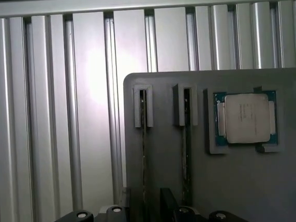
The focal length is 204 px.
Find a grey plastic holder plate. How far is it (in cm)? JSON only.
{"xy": [244, 197], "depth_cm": 18.5}
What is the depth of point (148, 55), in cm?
19.6
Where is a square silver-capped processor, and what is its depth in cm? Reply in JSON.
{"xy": [246, 119], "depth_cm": 17.2}
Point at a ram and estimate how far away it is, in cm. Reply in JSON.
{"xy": [143, 146], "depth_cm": 17.9}
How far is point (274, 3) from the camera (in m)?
0.197
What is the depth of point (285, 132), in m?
0.185
